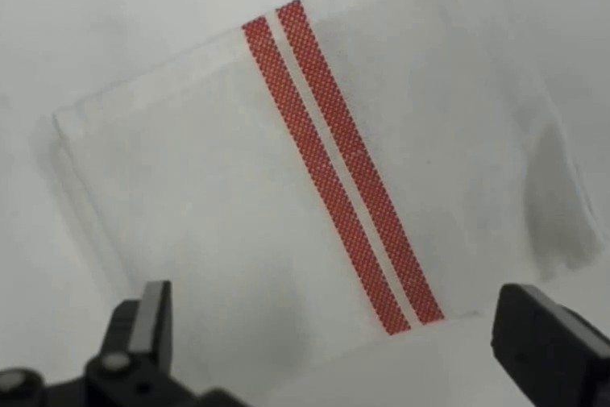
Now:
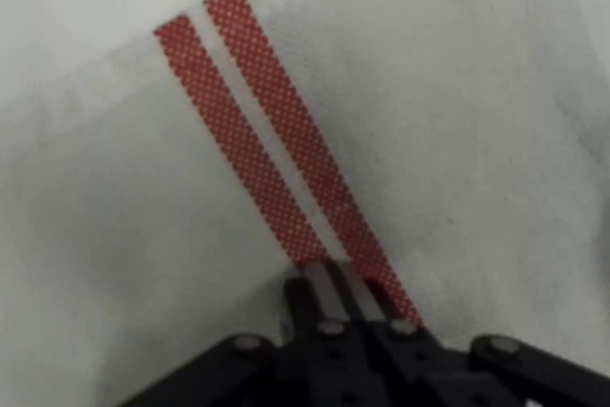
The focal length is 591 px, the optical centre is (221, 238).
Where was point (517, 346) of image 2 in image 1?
on the gripper
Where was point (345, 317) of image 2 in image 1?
on the gripper
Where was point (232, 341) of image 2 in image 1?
on the gripper
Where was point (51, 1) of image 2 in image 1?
out of view
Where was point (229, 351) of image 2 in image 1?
on the gripper
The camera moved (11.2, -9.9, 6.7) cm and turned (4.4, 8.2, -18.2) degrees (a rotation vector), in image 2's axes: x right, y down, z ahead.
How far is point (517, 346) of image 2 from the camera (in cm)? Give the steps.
Match in image 1: it moves with the camera, so can't triangulate
Depth ≈ 12.1 cm
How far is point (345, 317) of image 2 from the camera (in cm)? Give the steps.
Match in image 1: it moves with the camera, so can't triangulate
Depth ≈ 13.8 cm
